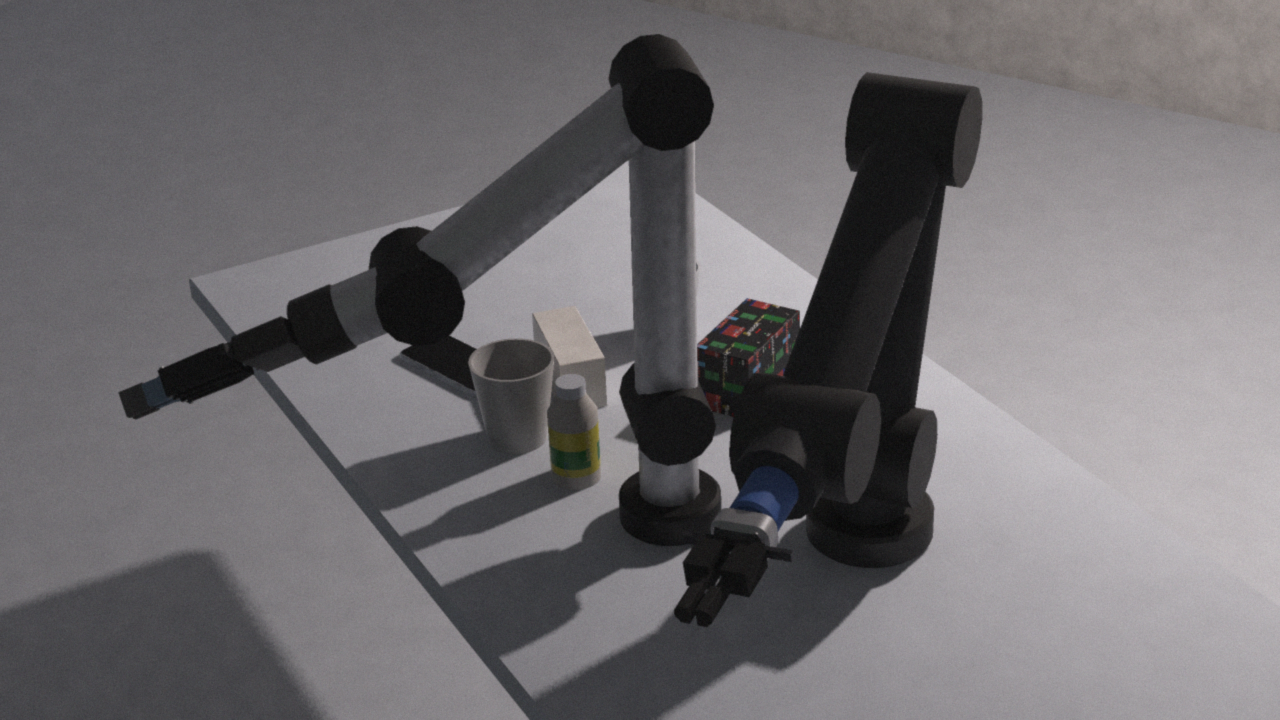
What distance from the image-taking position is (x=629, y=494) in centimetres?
201.0

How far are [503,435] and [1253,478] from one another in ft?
5.159

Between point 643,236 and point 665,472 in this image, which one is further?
point 665,472

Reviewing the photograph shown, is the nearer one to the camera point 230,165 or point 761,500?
point 761,500

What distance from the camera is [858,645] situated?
184.7cm

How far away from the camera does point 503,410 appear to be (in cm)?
211.0

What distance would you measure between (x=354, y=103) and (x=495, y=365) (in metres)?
2.646

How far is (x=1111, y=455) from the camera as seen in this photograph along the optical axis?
10.836 feet

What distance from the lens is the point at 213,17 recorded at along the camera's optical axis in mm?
5218

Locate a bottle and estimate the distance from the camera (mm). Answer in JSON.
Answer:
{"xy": [573, 435], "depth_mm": 2050}

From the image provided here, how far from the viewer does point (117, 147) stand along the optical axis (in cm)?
452.5

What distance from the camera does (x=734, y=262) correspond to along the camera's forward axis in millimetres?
2505

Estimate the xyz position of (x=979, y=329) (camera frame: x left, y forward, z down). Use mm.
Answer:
(-615, 3676, -55)

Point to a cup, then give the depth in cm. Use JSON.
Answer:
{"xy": [513, 392], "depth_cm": 209.5}

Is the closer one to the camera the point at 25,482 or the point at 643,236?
the point at 643,236

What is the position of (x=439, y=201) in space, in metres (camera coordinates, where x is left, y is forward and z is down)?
(0.417, 4.223, -0.330)

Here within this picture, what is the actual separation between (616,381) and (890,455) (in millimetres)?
461

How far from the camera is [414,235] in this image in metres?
1.820

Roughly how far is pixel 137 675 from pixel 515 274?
892 mm
